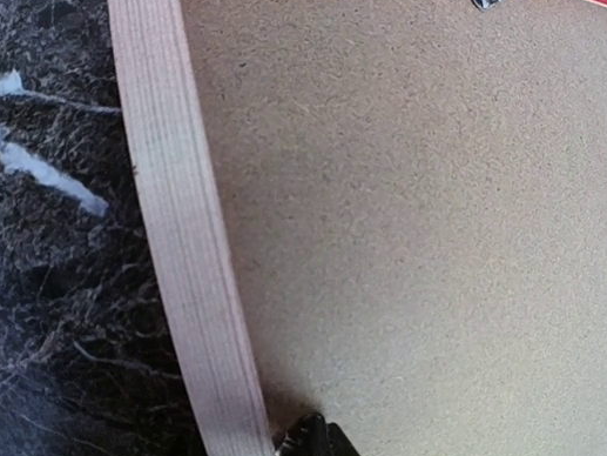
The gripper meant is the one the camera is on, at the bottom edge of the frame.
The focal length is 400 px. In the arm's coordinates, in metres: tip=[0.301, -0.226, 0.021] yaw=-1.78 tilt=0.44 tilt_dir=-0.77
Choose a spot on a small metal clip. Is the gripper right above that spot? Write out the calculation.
Small metal clip: at (292, 446)
Spot straight below the gripper: (260, 443)
Gap right in the image ≈ 0.011 m
Gap up in the image ≈ -0.007 m
Image right, in the arm's axes = (cos(yaw), sin(yaw)) = (cos(-1.78), sin(-1.78)) = (-0.208, -0.978)
Image up, in the arm's axes = (-sin(yaw), cos(yaw)) = (0.978, -0.208)
Move = gap right × image right + gap up × image up = 0.011 × (-0.208, -0.978) + (-0.007) × (0.978, -0.208) = (-0.009, -0.009) m
Target = tip + move = (0.301, -0.226) + (-0.009, -0.009) = (0.292, -0.235) m
Distance to move = √((-0.009)² + (-0.009)²) = 0.013 m
Lined up (within 0.02 m)? 0.013 < 0.02, so yes
